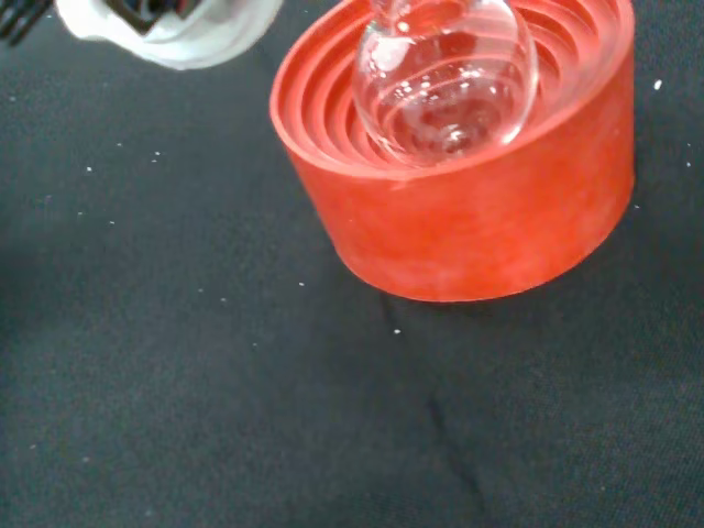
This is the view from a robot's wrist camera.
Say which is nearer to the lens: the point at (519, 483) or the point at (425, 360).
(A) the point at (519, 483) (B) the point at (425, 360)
A
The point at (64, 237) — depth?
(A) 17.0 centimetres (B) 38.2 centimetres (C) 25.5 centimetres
C
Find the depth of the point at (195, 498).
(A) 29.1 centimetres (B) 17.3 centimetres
B
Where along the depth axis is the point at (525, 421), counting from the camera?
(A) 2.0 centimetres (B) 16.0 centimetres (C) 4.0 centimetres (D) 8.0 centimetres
B
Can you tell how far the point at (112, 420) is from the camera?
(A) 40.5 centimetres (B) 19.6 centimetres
B
